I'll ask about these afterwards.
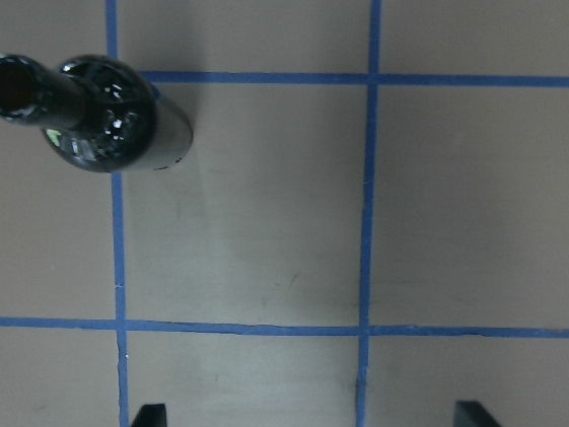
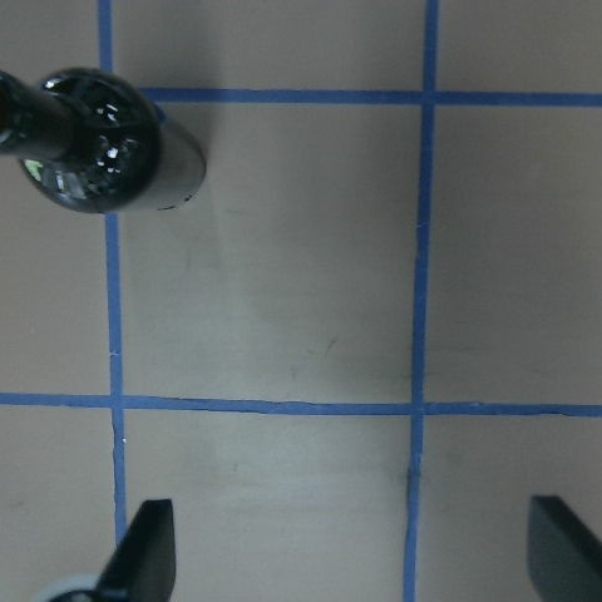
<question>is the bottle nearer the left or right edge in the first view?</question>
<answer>left</answer>
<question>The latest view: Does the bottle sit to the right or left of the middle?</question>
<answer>left</answer>
